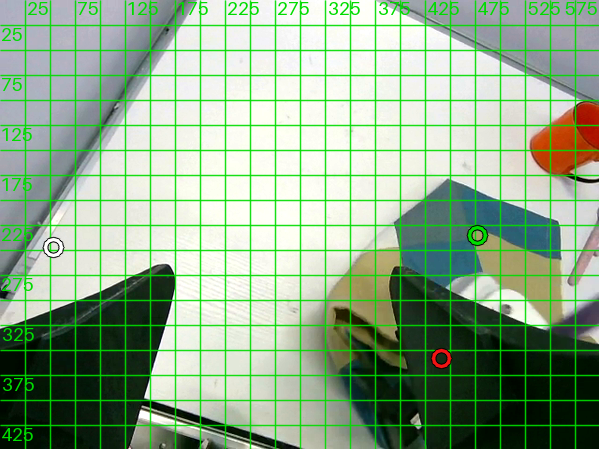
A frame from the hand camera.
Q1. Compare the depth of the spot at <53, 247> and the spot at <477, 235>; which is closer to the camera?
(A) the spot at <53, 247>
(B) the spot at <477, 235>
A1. A

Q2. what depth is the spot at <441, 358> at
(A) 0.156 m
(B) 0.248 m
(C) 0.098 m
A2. C

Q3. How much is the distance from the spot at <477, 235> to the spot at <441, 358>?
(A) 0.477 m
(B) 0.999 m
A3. A

